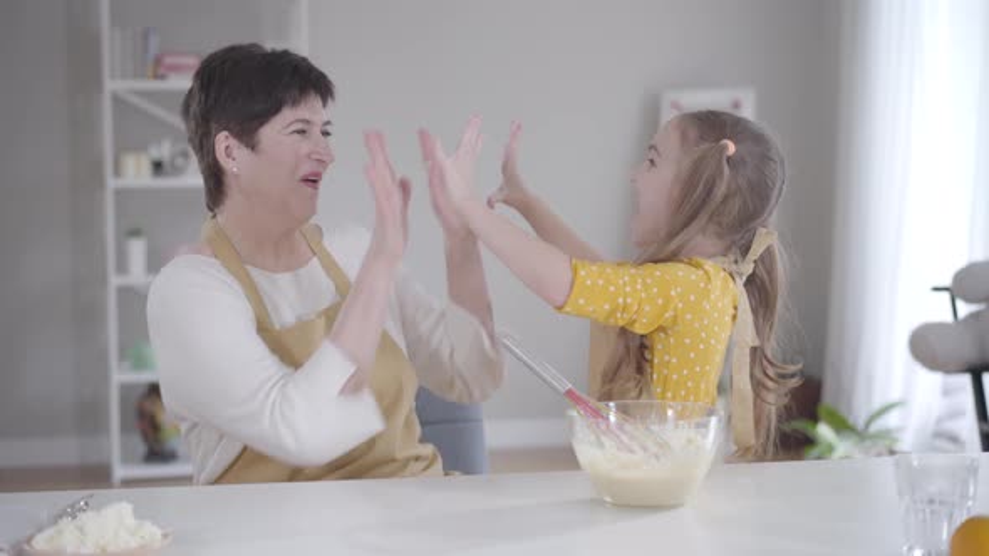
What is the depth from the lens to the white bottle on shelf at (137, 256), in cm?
497.3
